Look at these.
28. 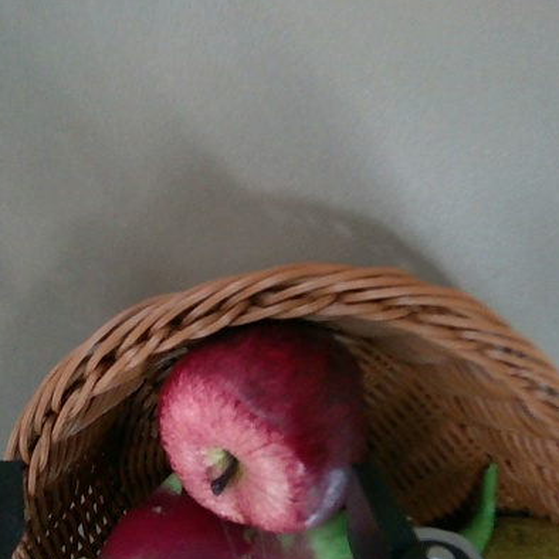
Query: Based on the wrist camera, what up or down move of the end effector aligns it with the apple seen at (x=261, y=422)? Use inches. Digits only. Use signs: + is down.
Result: -0.7
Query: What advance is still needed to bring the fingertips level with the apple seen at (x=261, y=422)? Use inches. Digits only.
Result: 0.4
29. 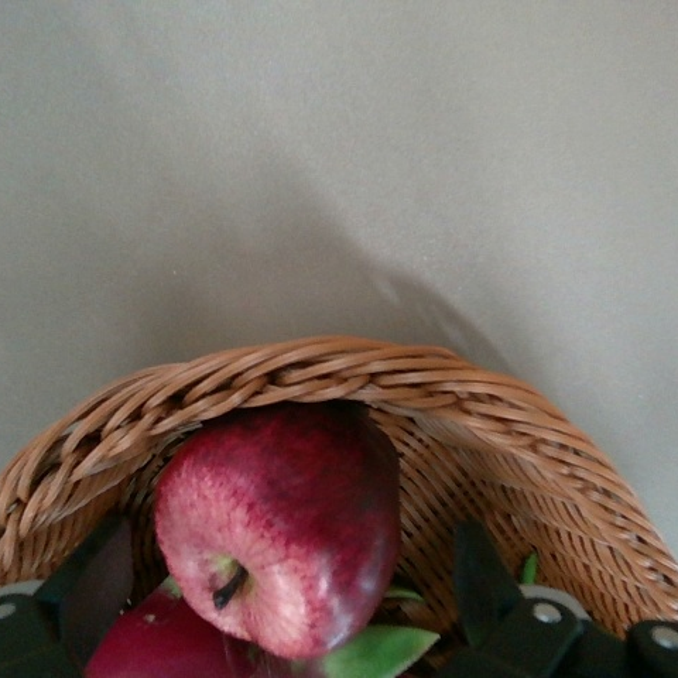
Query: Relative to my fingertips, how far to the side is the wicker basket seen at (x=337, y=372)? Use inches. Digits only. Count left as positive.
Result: -0.5
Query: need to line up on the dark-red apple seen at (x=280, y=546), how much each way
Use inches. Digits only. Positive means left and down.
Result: [0.1, -0.5]
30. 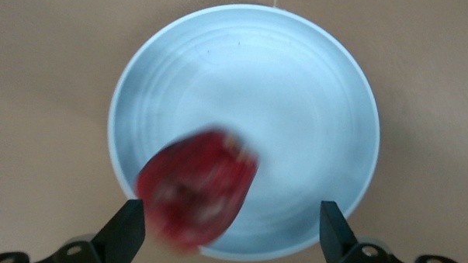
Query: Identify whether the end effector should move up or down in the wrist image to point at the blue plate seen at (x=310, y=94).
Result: up
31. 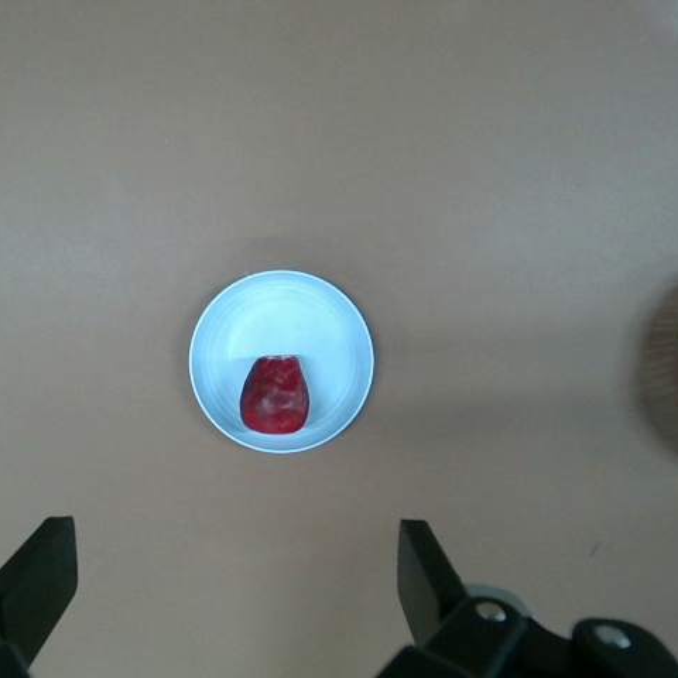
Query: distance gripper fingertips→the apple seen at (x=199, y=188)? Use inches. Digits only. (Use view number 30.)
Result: 1.2
